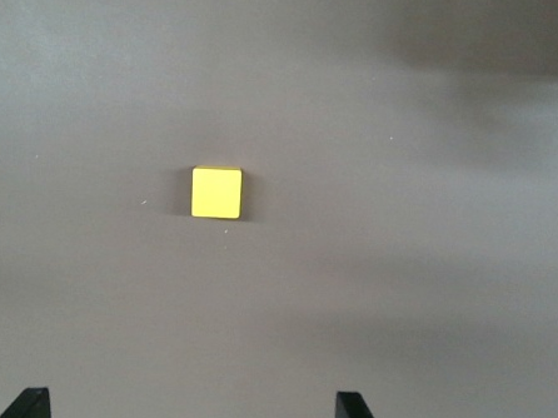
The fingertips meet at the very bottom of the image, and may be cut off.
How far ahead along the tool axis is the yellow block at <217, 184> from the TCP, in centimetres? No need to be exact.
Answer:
35 centimetres
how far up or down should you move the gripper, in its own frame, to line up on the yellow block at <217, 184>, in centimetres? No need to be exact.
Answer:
up 6 centimetres
